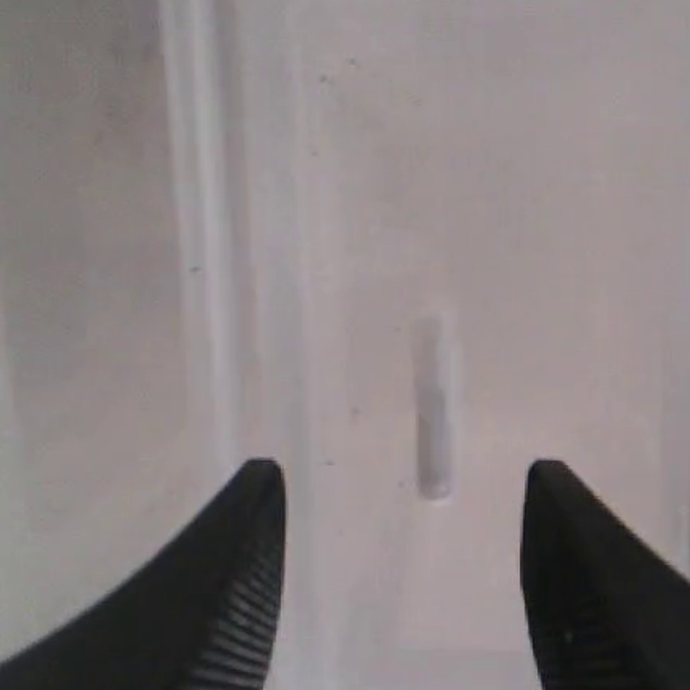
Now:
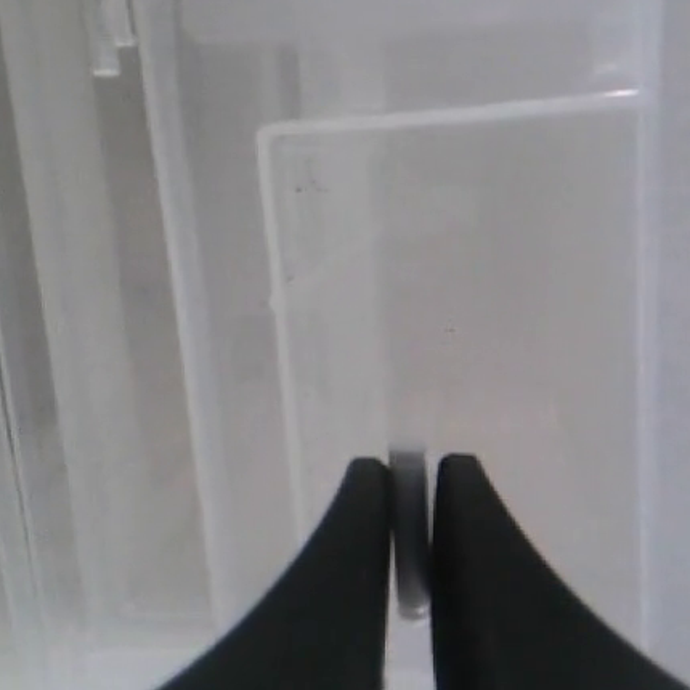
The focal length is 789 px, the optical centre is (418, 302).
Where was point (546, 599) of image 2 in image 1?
on the gripper
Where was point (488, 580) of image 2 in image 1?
on the gripper
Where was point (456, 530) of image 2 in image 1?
on the gripper
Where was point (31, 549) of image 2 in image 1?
out of view
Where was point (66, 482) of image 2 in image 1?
out of view
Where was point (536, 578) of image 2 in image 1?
on the gripper
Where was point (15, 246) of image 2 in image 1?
out of view
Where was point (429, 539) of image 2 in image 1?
on the gripper
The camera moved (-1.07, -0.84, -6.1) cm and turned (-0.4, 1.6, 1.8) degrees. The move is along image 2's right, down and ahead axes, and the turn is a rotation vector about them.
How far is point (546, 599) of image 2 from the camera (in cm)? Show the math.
Same point in image 1: it moves with the camera, so can't triangulate
Estimated depth ≈ 7.9 cm
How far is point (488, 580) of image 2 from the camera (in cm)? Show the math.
Same point in image 1: it moves with the camera, so can't triangulate
Estimated depth ≈ 8.3 cm
